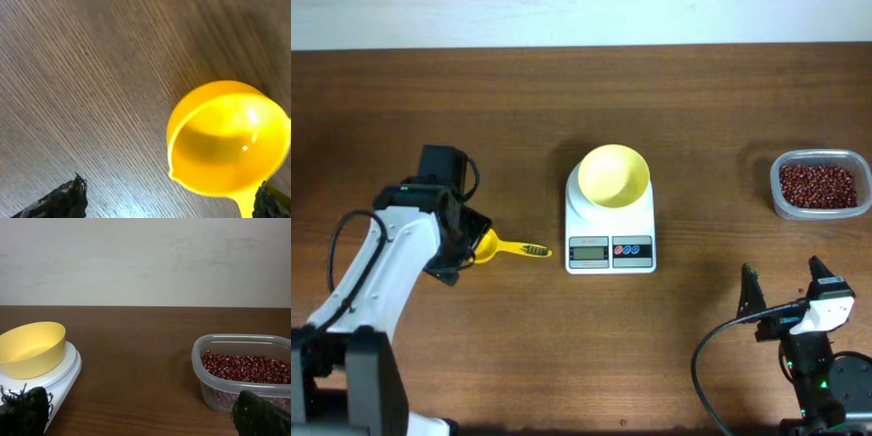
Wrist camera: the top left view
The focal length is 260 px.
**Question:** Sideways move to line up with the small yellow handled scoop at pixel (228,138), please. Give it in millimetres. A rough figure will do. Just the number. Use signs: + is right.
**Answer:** +35

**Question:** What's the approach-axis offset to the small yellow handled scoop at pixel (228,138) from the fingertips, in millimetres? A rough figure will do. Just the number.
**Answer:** 64

